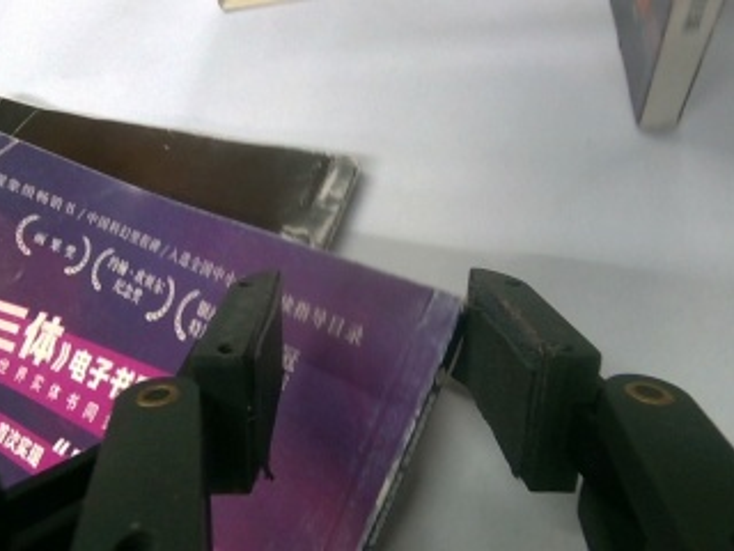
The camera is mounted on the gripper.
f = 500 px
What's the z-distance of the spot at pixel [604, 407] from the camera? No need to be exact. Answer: 7 cm.
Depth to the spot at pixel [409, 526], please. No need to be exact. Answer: 11 cm.
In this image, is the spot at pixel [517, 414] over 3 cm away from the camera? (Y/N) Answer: Y.
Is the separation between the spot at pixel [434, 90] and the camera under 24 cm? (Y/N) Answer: Y.
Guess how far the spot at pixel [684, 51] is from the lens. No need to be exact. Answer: 9 cm.
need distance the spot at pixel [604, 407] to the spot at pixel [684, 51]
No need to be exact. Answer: 6 cm.
